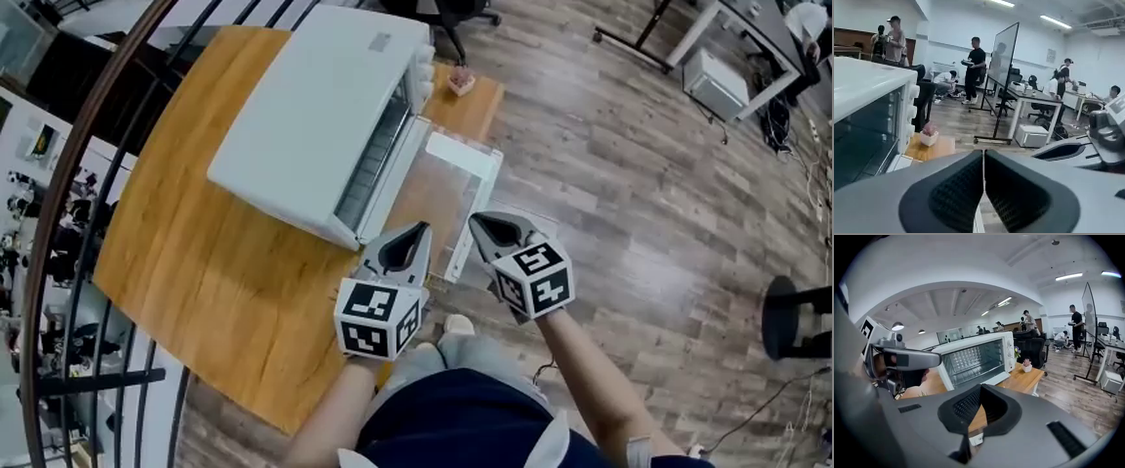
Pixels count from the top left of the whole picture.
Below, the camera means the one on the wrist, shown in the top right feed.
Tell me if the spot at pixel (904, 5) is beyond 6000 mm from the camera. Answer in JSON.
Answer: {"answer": false}
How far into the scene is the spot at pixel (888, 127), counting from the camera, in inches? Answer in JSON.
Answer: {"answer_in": 14.9}
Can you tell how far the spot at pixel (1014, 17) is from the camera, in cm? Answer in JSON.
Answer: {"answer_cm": 435.7}
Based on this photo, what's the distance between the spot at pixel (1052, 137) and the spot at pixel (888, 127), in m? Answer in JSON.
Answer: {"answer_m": 2.801}
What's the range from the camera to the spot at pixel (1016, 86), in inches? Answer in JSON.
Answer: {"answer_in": 96.0}
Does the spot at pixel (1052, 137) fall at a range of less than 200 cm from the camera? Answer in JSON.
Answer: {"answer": false}
